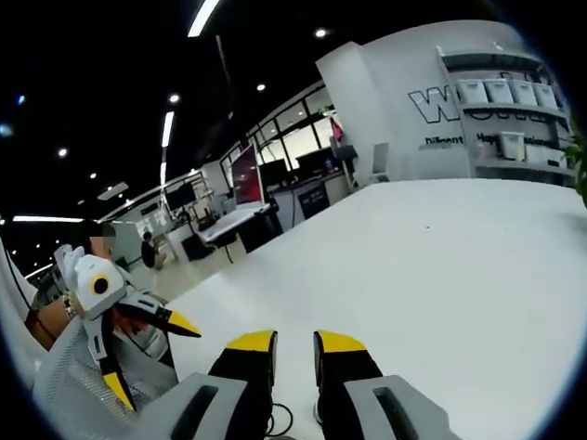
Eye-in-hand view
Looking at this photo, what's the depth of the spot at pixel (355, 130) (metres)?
About 2.343 metres.
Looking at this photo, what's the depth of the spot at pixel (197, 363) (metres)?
About 0.226 metres.
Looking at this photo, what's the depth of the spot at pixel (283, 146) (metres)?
About 4.199 metres.
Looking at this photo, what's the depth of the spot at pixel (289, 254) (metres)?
About 0.534 metres.
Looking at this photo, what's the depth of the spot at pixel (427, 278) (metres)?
About 0.258 metres.
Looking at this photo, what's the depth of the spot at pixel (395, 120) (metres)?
About 1.936 metres.
